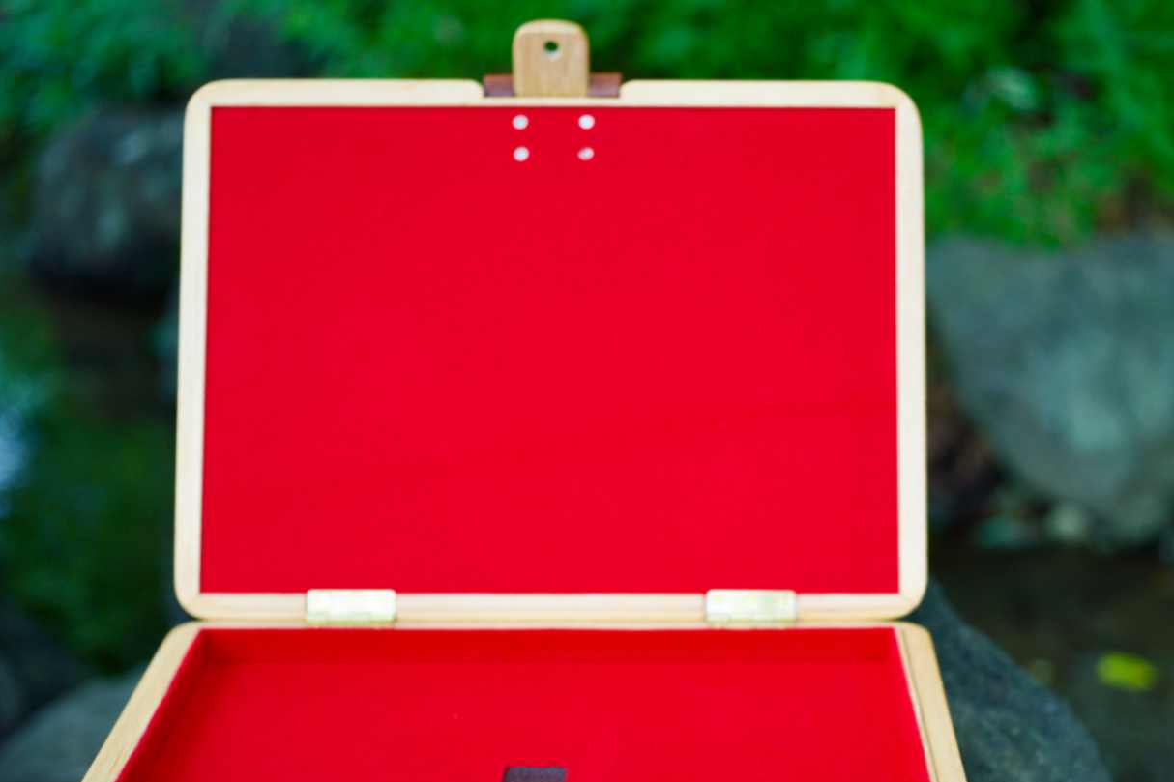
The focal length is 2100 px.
Question: The open case lid at (552,347) and the wooden attaché case at (544,525): distance?
Answer: 9.7 cm

Question: How far does the wooden attaché case lie from the point of view of this shot?
Answer: 113.3 cm

Question: Distance, point (611,626) to point (557,500)?
Answer: 7.8 cm

Question: Tell me the distance between the camera and the open case lid.
Answer: 114.0 cm

